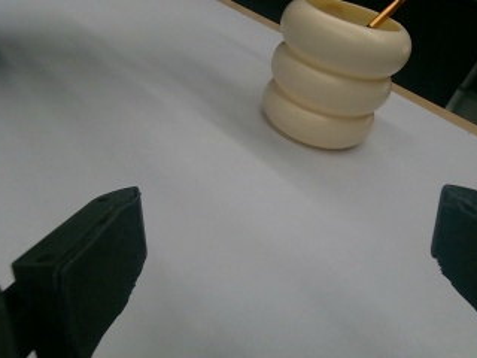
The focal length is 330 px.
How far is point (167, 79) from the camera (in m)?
0.313
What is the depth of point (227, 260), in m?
0.174
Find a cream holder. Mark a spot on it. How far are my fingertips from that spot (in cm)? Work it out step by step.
Where the fingertips would meet: at (285, 197), depth ≈ 11.2 cm
Cream holder: at (339, 57), depth ≈ 22.4 cm
Ahead = object depth - fingertip depth = 22.4 - 11.2 = 11.2 cm
Right of the fingertips ≈ 4.6 cm
Down from the fingertips ≈ -9.1 cm
Total distance = sqrt(ahead^2 + right^2 + down^2) = sqrt(11.2^2 + 4.6^2 + (-9.1)^2) = 15.1 cm
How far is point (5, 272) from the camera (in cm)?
14.2
